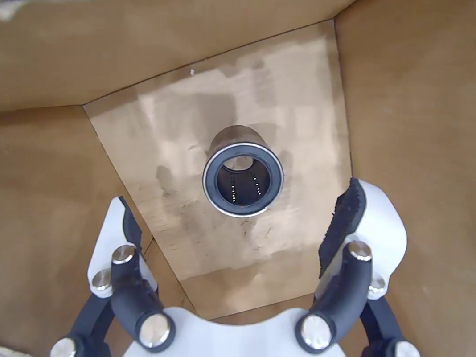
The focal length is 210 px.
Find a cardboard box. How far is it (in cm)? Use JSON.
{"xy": [419, 71], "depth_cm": 10.1}
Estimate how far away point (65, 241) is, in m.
0.12
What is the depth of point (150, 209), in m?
0.21
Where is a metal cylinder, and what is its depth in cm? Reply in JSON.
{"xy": [239, 194], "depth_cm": 15.1}
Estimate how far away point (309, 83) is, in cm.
17.6
